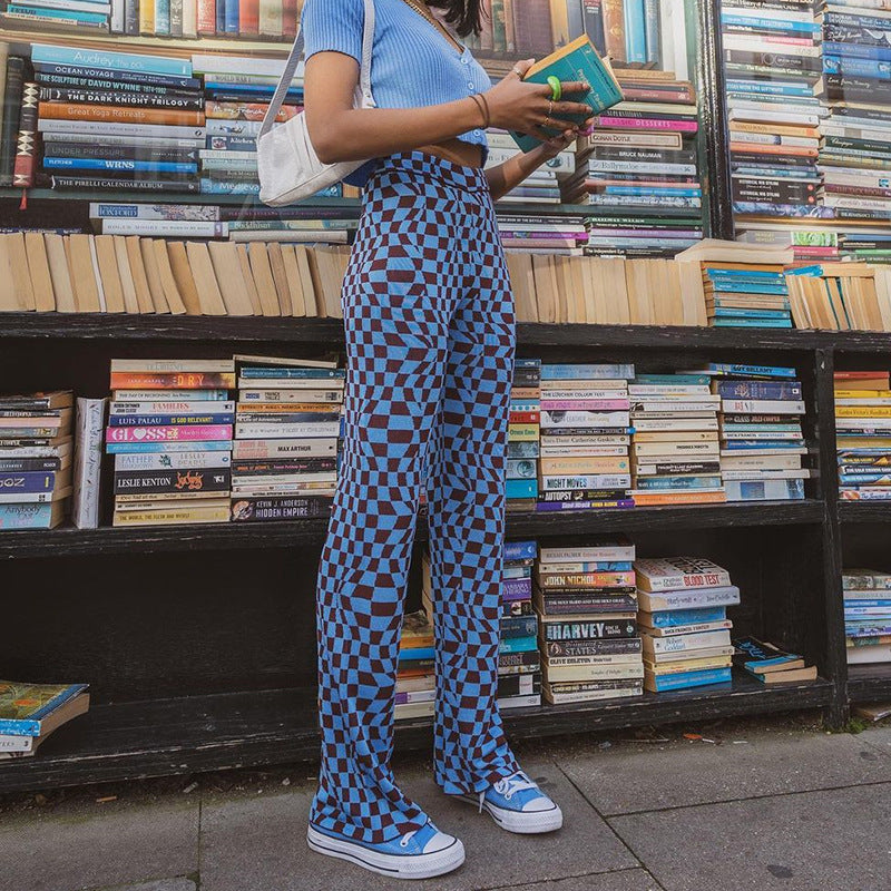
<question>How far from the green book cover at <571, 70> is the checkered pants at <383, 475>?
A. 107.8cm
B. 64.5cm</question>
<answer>B.</answer>
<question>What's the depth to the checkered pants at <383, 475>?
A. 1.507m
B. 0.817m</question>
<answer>A.</answer>
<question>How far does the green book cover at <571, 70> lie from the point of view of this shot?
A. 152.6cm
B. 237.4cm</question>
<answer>A.</answer>
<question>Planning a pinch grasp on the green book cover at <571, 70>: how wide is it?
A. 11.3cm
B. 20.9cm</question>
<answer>A.</answer>
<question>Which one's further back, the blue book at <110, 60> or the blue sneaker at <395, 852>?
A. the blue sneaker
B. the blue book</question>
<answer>B.</answer>
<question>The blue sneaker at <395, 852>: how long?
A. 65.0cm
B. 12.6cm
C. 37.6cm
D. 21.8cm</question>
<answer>D.</answer>
